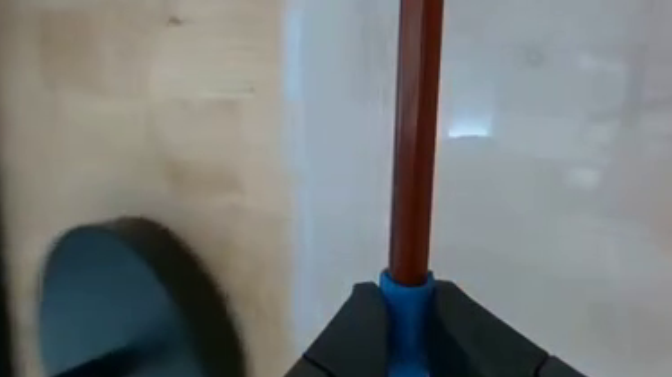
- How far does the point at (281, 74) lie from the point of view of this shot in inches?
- about 9.3 in
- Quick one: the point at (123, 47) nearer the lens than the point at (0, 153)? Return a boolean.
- true
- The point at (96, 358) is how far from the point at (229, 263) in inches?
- about 4.0 in
